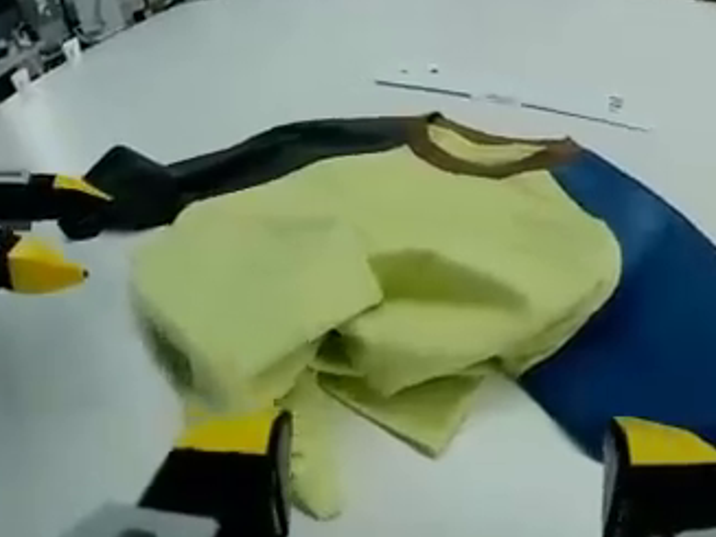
Q: Guess how far the spot at (368,303) is from the lens. Answer in centimetres. A rough figure will do. Write numbers in words.
A: Nineteen centimetres
Q: Where along the depth axis is the spot at (340,187), counting from the camera, in centimetres? A rough figure will do. Write numbers in words.
A: Thirty-three centimetres
Q: What's the additional depth of the spot at (130,209) compared with the spot at (110,364), in centimetres? A rough figure will do. Write numbers in words.
A: Ten centimetres
